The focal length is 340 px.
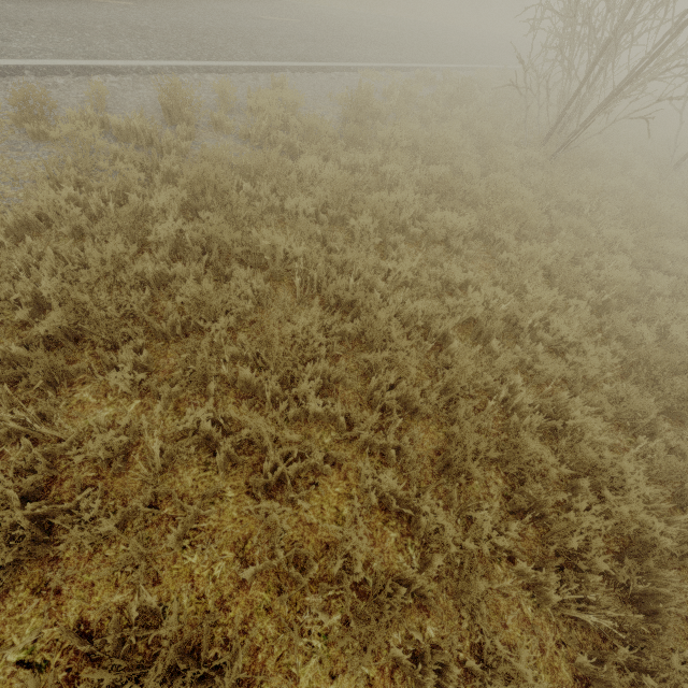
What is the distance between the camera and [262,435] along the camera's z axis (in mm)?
2816

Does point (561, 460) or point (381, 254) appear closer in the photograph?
point (561, 460)

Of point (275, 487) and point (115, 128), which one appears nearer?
point (275, 487)

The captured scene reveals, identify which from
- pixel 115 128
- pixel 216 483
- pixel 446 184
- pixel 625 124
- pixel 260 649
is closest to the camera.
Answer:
pixel 260 649

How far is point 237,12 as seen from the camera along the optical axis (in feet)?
36.5

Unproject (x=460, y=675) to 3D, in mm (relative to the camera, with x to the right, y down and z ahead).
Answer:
(835, 2374, 2463)

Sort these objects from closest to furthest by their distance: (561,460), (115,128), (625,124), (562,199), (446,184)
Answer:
(561,460), (115,128), (446,184), (562,199), (625,124)

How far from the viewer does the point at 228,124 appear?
20.5ft

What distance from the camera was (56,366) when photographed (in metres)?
2.97

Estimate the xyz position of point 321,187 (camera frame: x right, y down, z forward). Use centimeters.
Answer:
(-35, -251, 553)

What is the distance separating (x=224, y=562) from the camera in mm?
2561

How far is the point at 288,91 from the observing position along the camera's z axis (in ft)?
22.9

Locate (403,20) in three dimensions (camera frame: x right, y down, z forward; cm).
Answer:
(322, -1746, 1859)

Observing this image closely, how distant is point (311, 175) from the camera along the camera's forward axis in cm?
582

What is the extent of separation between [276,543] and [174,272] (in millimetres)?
3080

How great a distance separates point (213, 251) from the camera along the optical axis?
4199 mm

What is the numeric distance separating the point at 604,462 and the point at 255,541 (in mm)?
3250

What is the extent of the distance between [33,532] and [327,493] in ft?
6.97

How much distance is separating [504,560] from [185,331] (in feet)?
12.5

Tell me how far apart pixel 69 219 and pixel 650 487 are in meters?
6.97

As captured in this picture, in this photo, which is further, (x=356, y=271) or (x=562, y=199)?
(x=562, y=199)

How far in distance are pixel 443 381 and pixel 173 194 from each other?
4.05 m

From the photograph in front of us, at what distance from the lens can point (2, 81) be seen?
5.67m
